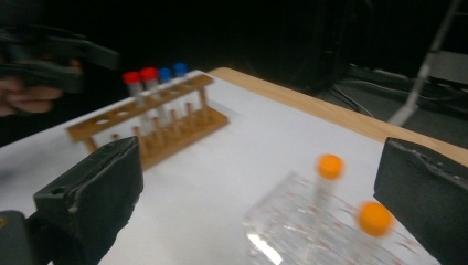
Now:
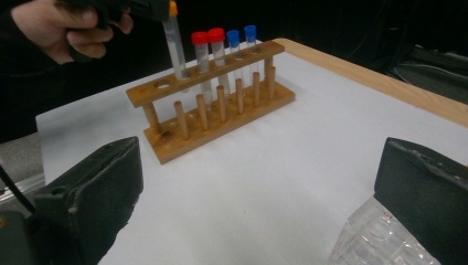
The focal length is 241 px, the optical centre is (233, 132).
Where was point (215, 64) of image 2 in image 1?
[151, 99]
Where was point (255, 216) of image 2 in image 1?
[188, 229]
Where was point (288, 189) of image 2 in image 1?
[218, 201]
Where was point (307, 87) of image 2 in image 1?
[240, 111]
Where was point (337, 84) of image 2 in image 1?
[265, 106]
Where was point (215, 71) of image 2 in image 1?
[151, 104]
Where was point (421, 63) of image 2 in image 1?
[357, 79]
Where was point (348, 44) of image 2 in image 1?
[292, 67]
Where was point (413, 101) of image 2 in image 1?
[328, 115]
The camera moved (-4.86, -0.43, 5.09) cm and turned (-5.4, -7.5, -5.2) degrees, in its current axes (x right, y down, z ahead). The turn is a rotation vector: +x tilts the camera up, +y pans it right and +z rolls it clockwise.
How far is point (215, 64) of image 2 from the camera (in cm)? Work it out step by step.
Match in image 1: (151, 99)
Lens distortion: small
Without the rotation = (151, 99) rotated by (5.4, 7.5, 5.2) degrees = (188, 71)
Parallax in x = 188 - 215 = -27 px
Pixels from centre = 188 - 233 = -45 px
Depth = (focal length × move right - pixels from centre × move ahead) / parallax = (241 × (-4.86) - (-45) × 5.09) / (-27) = (-1171.26 - (-229.05)) / (-27) = -942.21 / (-27) = 34.9 cm
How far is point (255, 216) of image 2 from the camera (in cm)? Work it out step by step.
Match in image 1: (188, 229)
Lens distortion: small
Without the rotation = (188, 229) rotated by (5.4, 7.5, 5.2) degrees = (214, 199)
Parallax in x = 214 - 255 = -41 px
Pixels from centre = 214 - 233 = -19 px
Depth = (focal length × move right - pixels from centre × move ahead) / parallax = (241 × (-4.86) - (-19) × 5.09) / (-41) = (-1171.26 - (-96.71)) / (-41) = -1074.55 / (-41) = 26.2 cm
